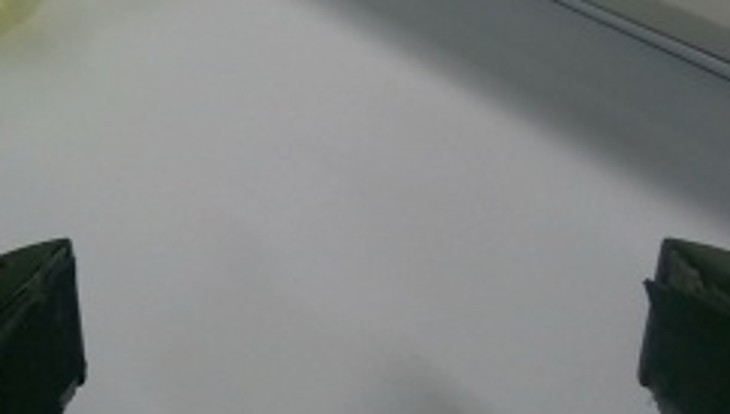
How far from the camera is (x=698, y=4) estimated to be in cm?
19.5

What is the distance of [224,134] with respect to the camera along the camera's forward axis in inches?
7.98

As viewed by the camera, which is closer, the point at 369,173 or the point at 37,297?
the point at 37,297

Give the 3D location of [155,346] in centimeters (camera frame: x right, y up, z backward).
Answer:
(-5.3, -3.5, -16.1)

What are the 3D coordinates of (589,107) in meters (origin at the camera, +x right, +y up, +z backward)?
(0.065, 0.029, -0.198)

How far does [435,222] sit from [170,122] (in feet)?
0.301

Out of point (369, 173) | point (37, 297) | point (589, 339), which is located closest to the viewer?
point (37, 297)

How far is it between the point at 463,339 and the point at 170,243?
0.083 metres

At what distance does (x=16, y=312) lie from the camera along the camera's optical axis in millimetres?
70

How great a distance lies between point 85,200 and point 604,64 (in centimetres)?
16.2

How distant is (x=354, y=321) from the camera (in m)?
0.161

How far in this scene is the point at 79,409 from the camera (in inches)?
5.97

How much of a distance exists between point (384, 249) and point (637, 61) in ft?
0.328

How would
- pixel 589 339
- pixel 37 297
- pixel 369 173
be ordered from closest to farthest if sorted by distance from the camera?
pixel 37 297, pixel 589 339, pixel 369 173

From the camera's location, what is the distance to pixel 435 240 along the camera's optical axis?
17.4 centimetres

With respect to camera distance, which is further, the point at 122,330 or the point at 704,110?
the point at 704,110

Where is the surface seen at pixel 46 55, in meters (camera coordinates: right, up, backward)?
(-0.116, 0.055, -0.232)

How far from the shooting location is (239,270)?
173 mm

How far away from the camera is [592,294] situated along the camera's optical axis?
16.2cm

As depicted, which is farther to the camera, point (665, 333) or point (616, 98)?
point (616, 98)

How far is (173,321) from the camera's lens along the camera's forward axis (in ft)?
0.539

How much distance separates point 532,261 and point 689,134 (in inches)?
2.40

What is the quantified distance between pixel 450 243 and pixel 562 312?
3.2 centimetres
